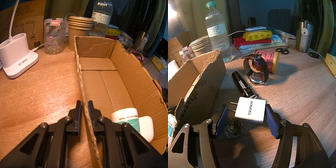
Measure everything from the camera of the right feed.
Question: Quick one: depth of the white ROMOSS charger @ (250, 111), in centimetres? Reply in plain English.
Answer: The camera is separated from the white ROMOSS charger @ (250, 111) by 10.7 centimetres.

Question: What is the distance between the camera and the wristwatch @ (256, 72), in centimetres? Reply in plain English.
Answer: The range from the camera to the wristwatch @ (256, 72) is 20.1 centimetres.

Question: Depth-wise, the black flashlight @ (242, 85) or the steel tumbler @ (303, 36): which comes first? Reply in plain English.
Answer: Of the two, the black flashlight @ (242, 85) and the steel tumbler @ (303, 36), the one nearest the camera is the black flashlight.

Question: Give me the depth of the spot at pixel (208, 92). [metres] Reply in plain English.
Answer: From where the picture was taken, the spot at pixel (208, 92) is about 0.127 metres away.

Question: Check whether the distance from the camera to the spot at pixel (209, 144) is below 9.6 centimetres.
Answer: Yes.

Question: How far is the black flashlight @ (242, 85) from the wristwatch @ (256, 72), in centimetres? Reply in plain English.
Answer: The 3D distance between the black flashlight @ (242, 85) and the wristwatch @ (256, 72) comes to 6.0 centimetres.

